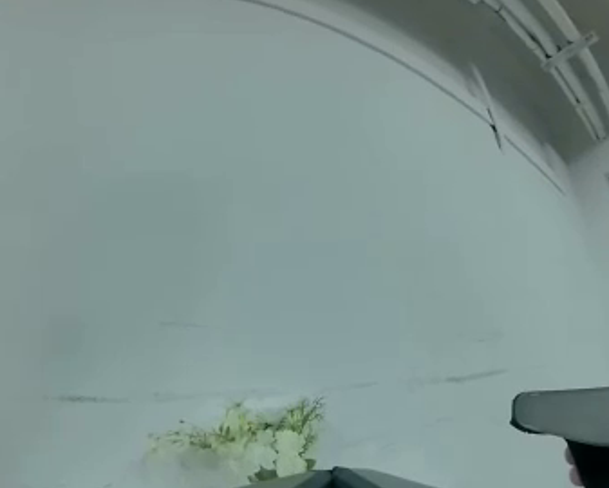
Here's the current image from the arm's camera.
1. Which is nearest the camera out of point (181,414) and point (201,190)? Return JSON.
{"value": "point (181,414)"}
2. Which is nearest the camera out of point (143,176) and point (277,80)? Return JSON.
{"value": "point (143,176)"}
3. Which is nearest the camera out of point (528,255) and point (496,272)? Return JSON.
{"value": "point (496,272)"}
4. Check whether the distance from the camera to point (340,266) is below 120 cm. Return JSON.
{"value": true}
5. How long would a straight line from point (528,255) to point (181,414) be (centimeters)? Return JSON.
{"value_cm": 122.7}
